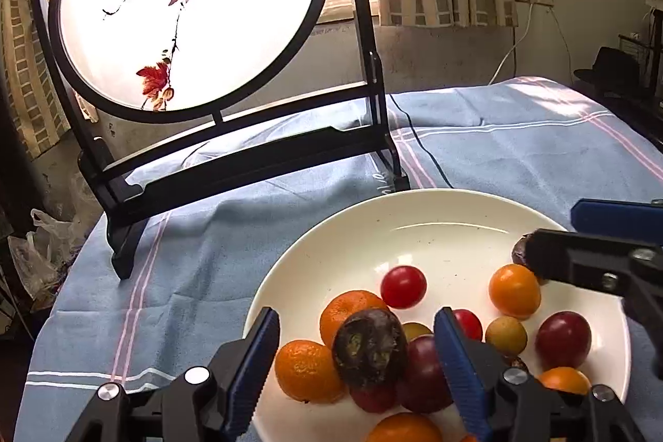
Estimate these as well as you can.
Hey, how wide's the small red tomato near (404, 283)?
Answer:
Just about 29 mm.
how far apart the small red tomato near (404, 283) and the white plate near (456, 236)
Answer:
Roughly 92 mm in a straight line.
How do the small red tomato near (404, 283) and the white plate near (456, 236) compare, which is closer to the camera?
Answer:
That would be the small red tomato.
